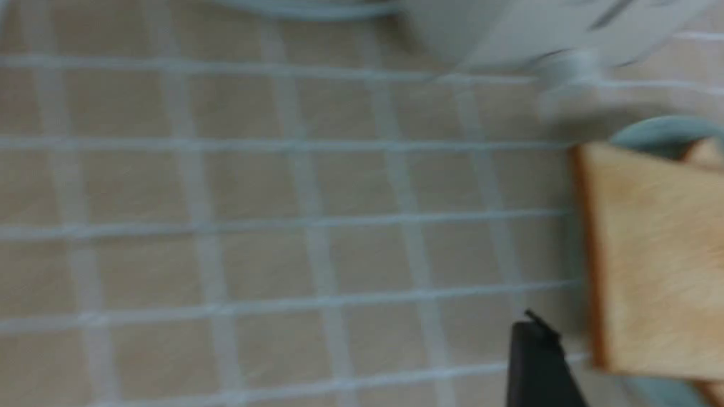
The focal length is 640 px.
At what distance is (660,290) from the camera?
329 mm

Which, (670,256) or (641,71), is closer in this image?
(670,256)

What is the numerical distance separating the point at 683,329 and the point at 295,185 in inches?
8.39

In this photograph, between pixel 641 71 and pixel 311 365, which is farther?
pixel 641 71

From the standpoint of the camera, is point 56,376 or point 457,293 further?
point 457,293

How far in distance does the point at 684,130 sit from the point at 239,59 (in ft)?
0.88

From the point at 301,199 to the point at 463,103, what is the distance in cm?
11.3

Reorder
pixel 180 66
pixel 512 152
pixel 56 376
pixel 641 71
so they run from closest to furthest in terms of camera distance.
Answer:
pixel 56 376
pixel 180 66
pixel 512 152
pixel 641 71

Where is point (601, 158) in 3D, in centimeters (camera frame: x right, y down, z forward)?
(12.6, -2.4, 33.3)

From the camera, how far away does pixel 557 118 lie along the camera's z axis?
38.1 centimetres

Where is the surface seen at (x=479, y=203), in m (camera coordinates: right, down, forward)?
(0.063, 0.000, 0.343)

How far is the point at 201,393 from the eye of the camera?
0.27 m

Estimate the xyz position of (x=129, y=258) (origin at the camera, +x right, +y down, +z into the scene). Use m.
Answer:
(-0.095, 0.022, 0.271)

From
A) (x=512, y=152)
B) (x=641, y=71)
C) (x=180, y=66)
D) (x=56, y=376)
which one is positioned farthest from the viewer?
(x=641, y=71)

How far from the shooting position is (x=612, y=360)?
31.2 centimetres

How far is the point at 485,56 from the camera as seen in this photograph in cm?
29.4

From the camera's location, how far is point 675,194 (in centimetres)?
34.7

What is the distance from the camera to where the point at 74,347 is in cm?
25.6

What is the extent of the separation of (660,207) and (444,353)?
0.14m

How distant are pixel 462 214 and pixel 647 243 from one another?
99 millimetres

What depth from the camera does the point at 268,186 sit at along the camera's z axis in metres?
0.30

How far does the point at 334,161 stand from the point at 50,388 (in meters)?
0.15

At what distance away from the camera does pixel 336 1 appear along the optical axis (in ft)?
1.09
